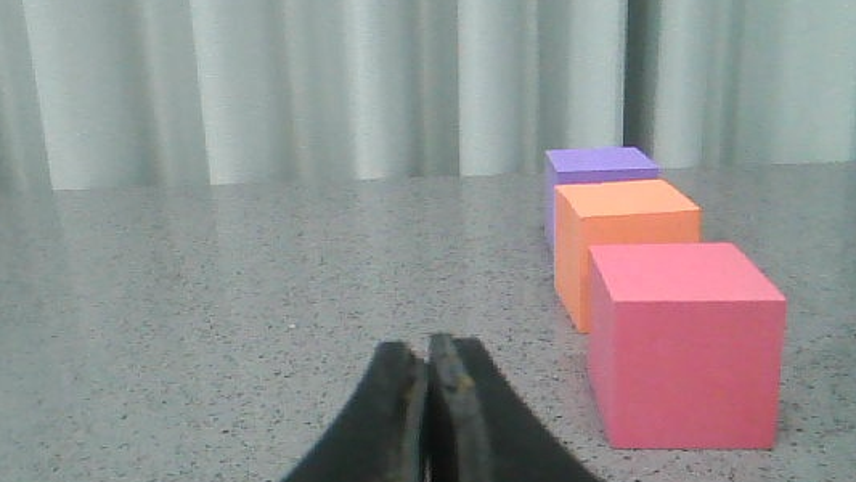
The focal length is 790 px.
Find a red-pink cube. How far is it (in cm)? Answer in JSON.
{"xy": [686, 338], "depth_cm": 28.3}
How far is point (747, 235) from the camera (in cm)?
52.7
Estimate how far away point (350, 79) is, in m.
0.705
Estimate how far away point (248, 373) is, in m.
0.369
